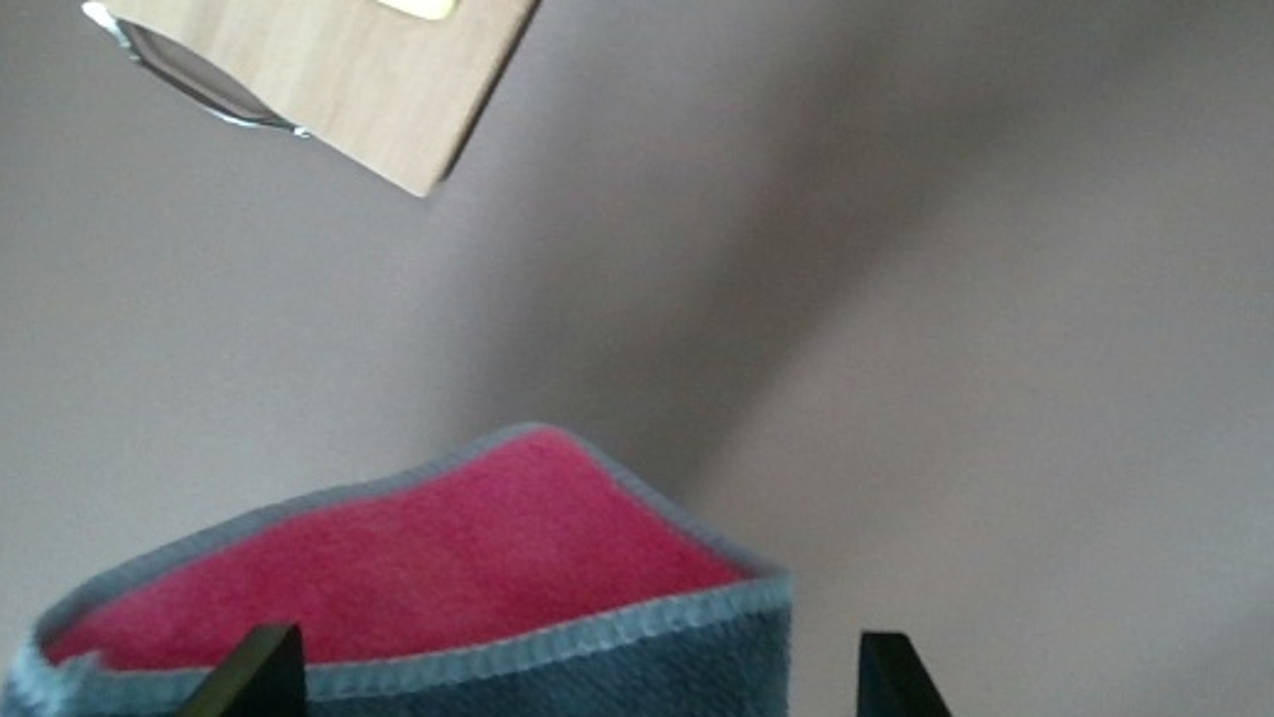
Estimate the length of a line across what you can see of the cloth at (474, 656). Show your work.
Physical size ≈ 13.7 cm
Edges: (18, 656), (786, 656)
Size in the image = 786 − 18 = 768 px
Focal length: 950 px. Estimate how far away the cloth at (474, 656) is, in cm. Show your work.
Depth = focal length × physical size / size in the image = 950 × 13.7 / 768 = 16.9 cm
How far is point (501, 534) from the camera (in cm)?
20.4
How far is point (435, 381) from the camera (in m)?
0.493
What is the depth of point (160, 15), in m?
0.416
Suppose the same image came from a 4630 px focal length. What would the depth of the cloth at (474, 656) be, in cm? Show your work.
Depth = focal length × physical size / size in the image = 4630 × 13.7 / 768 = 82.6 cm
